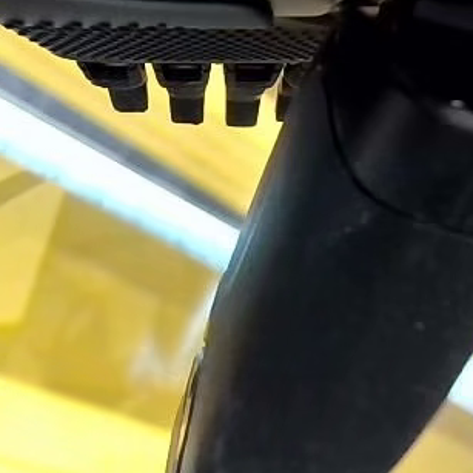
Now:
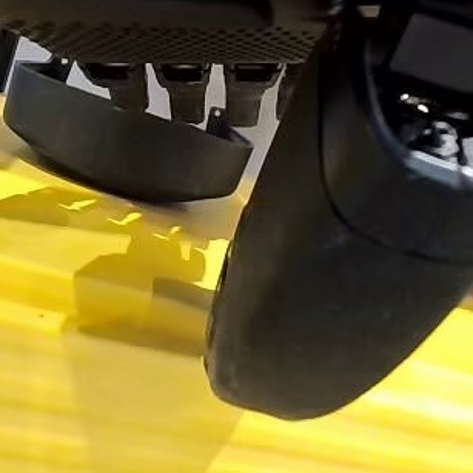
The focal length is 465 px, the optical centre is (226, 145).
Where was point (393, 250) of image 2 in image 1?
on the gripper
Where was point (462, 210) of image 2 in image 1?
on the gripper
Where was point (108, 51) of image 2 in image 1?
on the gripper
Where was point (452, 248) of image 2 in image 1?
on the gripper
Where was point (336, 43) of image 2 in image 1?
on the gripper
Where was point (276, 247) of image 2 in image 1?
on the gripper
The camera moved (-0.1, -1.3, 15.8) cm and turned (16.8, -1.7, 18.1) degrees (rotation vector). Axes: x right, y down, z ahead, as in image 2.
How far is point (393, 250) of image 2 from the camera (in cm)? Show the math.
Same point in image 1: it moves with the camera, so can't triangulate
Depth by eye ≈ 6.7 cm
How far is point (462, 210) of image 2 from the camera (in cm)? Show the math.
Same point in image 1: it moves with the camera, so can't triangulate
Depth by eye ≈ 6.2 cm
